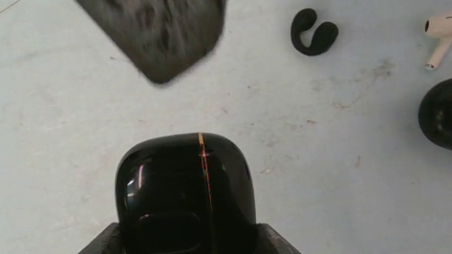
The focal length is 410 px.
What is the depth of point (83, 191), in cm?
25.0
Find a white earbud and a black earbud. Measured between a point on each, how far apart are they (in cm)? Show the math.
White earbud: pixel (442, 25), depth ≈ 23.1 cm
Black earbud: pixel (327, 31), depth ≈ 22.8 cm
Offset in the image plane ≈ 6.7 cm
Depth offset = 23.1 − 22.8 = 0.3 cm
Straight-line distance = √(offset in the image plane² + depth offset²) = √(6.7² + 0.3²) = 6.7 cm
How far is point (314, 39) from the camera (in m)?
0.232
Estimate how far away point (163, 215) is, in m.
0.125
